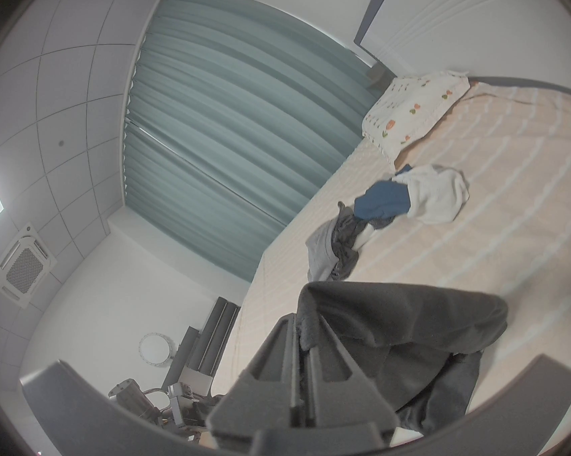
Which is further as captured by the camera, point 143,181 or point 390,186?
point 143,181

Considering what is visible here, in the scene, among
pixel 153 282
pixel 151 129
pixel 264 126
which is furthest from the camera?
pixel 153 282

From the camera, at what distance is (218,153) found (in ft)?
5.372

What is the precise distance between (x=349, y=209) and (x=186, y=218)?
96.77 inches

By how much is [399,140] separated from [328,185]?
70.4cm

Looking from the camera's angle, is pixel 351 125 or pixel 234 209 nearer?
pixel 351 125

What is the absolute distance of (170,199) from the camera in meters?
2.191

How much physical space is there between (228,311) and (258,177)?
7.158 feet

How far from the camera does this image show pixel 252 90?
1219mm

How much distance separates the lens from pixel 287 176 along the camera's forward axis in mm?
1650

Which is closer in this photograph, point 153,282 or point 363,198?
point 363,198

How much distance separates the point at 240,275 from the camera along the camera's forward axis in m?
2.994

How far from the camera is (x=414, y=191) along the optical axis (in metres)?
0.285

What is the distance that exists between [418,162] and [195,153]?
1964mm

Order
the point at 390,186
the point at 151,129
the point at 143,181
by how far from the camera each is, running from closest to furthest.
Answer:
1. the point at 390,186
2. the point at 151,129
3. the point at 143,181

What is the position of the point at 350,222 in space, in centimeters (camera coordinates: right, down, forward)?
(19.2, -1.7, 49.6)

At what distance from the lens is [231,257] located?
2693 millimetres

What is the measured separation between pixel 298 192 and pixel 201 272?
7.044ft

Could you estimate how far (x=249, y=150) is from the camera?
1.562 metres

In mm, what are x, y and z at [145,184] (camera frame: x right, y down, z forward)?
(-2086, -627, 2136)

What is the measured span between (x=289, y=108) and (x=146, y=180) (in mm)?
2220

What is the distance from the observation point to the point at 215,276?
2.823 meters

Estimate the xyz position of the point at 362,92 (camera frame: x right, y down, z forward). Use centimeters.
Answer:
(61.5, -110.6, 110.0)
